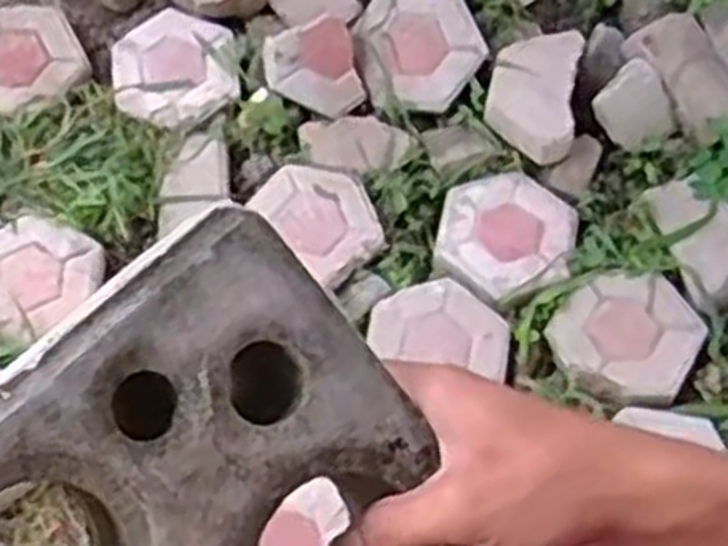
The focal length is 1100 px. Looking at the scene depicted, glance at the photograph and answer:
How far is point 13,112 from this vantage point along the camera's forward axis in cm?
165.9

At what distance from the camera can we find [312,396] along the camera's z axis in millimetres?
415

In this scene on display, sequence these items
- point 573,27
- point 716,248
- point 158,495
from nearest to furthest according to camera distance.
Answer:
point 158,495, point 716,248, point 573,27

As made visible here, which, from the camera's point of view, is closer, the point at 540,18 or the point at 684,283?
the point at 684,283

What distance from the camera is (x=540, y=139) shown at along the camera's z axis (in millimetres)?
1708

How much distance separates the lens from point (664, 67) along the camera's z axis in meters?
1.74

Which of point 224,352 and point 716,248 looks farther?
point 716,248

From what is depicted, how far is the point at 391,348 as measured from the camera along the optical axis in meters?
1.60

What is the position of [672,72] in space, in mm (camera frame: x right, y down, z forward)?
(471, -307, 1736)

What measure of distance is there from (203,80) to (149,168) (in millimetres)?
166

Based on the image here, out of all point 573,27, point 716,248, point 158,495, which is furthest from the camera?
point 573,27

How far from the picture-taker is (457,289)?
1.63 meters

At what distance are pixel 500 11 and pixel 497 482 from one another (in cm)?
147.8

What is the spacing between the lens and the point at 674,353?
159.1 cm

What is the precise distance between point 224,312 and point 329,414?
0.184 ft

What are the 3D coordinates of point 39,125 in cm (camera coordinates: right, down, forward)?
(-49.8, -22.7, 166.6)

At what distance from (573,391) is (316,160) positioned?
0.51 meters

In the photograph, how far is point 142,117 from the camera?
5.537ft

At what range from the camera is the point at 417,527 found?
1.338 feet

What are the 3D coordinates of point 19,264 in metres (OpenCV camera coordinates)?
(-0.503, -0.013, 1.584)

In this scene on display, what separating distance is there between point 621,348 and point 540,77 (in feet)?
1.42

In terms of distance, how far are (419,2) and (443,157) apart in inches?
9.54
